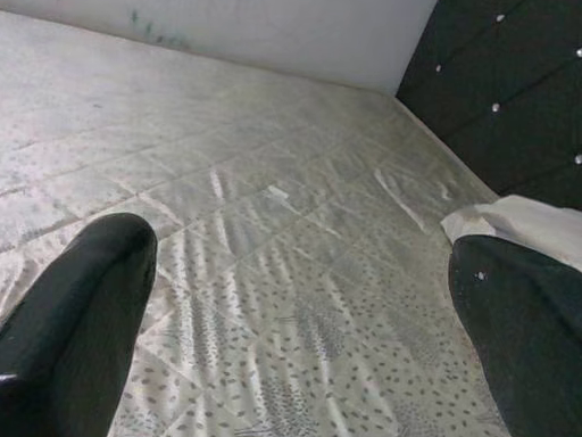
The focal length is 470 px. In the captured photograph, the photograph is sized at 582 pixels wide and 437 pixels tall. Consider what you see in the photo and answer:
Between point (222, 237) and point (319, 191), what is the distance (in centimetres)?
25.2

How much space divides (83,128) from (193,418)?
532mm

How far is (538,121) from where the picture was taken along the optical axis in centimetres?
100.1

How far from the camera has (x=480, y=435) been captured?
1.701 ft

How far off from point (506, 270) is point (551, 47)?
1097mm

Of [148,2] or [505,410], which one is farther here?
[148,2]

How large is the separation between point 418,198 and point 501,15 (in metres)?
0.52

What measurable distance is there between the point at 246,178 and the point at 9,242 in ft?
1.25

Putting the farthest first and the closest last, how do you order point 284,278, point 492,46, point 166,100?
point 492,46
point 166,100
point 284,278

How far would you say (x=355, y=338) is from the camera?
0.57 metres

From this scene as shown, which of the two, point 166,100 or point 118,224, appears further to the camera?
point 166,100

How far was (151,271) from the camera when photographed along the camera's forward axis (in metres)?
0.10

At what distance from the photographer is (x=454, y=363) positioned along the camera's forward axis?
59.7 cm

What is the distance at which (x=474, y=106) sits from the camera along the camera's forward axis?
1154 mm

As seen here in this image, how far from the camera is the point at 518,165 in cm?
103.4

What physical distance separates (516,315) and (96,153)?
2.379 feet

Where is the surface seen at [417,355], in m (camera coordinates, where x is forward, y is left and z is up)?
(0.585, -0.158, -0.171)

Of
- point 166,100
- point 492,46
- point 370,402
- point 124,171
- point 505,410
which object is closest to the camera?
point 505,410

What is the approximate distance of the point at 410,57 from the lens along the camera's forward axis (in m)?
1.39

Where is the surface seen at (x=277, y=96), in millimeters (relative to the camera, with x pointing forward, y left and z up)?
(1148, 33, 302)

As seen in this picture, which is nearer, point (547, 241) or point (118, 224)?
point (118, 224)

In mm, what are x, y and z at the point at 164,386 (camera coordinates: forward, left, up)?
(439, 121, -160)

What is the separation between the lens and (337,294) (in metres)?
0.63
